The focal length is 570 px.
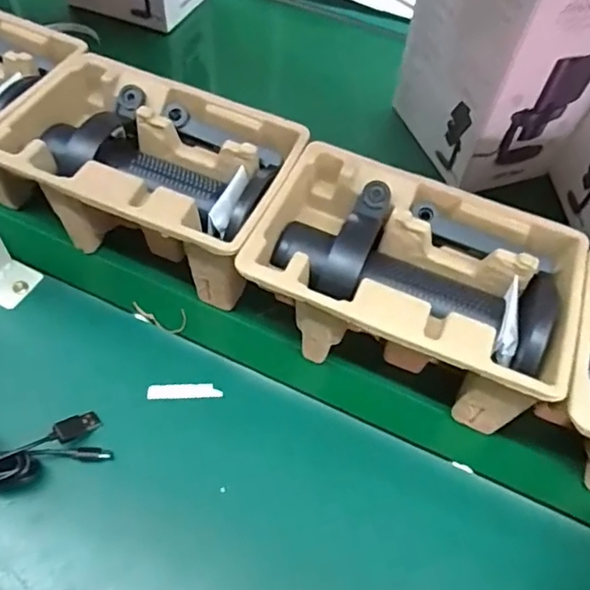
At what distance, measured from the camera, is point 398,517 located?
43.2 centimetres

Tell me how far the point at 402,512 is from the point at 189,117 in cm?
35.8

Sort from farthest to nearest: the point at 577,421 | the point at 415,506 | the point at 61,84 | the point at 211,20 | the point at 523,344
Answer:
1. the point at 211,20
2. the point at 61,84
3. the point at 415,506
4. the point at 523,344
5. the point at 577,421

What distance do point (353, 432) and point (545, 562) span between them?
15.3 centimetres

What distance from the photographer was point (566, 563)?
0.391 meters

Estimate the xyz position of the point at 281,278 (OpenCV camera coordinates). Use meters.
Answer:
(-0.009, -0.012, 0.387)

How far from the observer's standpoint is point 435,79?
55.4 centimetres

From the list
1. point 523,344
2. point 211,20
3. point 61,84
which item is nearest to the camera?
point 523,344

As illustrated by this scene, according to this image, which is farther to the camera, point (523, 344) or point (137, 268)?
point (137, 268)

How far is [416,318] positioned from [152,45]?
549mm

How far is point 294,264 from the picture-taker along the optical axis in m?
0.392

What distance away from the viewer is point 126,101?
1.572 feet

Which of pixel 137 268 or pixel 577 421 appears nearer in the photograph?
pixel 577 421

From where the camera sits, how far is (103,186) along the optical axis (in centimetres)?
41.9

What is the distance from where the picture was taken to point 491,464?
0.449 metres

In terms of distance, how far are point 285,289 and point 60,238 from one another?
10.50 inches

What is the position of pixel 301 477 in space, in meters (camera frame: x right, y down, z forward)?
(0.005, 0.140, 0.454)

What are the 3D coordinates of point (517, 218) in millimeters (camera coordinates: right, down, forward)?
(170, -60, 431)

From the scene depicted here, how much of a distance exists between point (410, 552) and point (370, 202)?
25.4 cm

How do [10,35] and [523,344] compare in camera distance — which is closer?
[523,344]

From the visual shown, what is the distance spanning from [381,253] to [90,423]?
0.822 ft

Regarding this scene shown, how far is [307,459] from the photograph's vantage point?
45.8 centimetres

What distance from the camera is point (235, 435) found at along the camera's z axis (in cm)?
46.6
